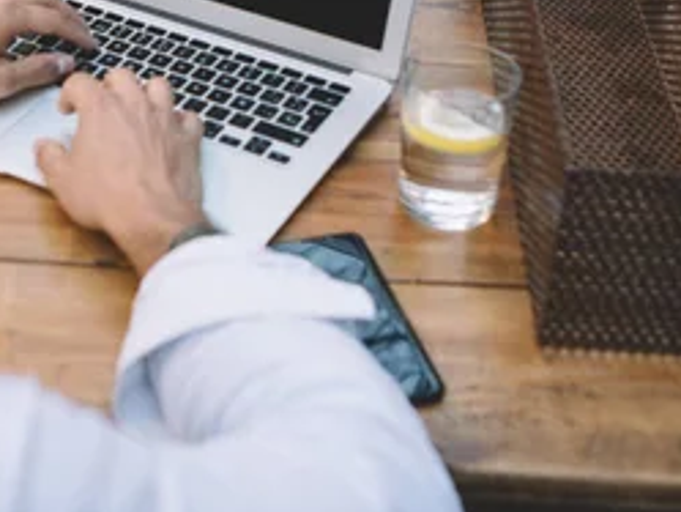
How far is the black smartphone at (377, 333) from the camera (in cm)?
88.5
